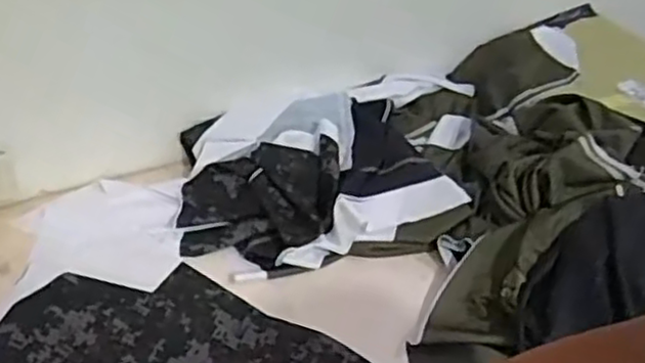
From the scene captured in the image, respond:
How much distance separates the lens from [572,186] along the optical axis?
2.783 feet

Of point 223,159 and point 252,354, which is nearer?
point 252,354

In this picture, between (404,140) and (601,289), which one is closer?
(601,289)

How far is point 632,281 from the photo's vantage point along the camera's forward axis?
0.754 m

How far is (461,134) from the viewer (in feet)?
3.305

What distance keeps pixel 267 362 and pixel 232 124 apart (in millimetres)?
360

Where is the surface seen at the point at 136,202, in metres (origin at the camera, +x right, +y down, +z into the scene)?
(-0.238, 0.027, 0.885)

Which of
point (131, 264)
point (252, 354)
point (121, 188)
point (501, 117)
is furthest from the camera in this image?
point (501, 117)

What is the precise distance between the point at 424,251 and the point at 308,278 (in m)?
0.145

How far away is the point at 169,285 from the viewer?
0.795 m

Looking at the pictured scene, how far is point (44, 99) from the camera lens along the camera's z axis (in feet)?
2.843

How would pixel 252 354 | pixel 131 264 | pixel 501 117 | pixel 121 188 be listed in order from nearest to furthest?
pixel 252 354 < pixel 131 264 < pixel 121 188 < pixel 501 117

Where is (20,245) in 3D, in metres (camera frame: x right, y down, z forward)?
(-0.362, 0.077, 0.819)

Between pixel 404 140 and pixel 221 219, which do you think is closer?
pixel 221 219

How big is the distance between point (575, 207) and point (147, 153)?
1.784 feet

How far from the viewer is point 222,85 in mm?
980

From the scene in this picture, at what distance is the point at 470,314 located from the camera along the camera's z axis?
79.3 cm

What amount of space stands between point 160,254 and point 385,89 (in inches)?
15.93

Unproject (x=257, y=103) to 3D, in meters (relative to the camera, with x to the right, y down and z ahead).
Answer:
(-0.094, -0.110, 1.003)

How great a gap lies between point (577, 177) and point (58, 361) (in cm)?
61.2

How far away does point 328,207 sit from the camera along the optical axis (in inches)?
33.42

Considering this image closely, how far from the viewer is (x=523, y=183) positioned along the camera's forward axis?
33.00 inches

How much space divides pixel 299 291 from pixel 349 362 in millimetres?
105
